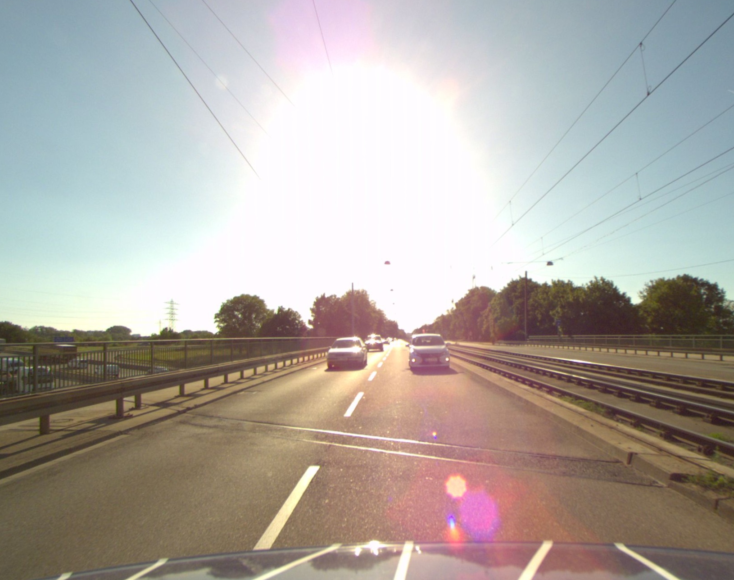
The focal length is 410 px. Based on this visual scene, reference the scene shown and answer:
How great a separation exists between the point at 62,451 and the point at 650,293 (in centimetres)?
8063

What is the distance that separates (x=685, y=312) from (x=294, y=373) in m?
68.6

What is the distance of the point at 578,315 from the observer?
50.3m

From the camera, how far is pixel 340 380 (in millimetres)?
14595

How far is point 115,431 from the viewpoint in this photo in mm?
7462

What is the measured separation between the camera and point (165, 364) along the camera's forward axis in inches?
632

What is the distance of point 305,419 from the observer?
819cm

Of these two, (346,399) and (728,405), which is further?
(346,399)

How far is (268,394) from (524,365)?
37.9 ft

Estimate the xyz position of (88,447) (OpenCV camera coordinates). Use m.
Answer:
(-4.14, 2.39, 6.41)

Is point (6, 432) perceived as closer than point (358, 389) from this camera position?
Yes

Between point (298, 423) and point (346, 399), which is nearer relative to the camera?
point (298, 423)

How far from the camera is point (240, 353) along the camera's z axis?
76.4 ft

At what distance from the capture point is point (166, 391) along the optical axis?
9338mm

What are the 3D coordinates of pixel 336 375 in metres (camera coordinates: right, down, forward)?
(-1.17, 3.48, 16.60)

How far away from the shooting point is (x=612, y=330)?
160 ft

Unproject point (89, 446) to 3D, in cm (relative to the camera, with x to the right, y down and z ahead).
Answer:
(-418, 239, 649)

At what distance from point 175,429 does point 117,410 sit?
1.05 meters

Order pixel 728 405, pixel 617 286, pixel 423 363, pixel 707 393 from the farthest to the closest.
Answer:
pixel 617 286 > pixel 423 363 > pixel 707 393 > pixel 728 405

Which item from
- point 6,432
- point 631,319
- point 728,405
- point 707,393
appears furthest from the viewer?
point 631,319

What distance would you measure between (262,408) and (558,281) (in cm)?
6350

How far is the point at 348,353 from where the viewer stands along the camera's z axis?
62.6 ft

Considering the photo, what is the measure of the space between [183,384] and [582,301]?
5110 centimetres
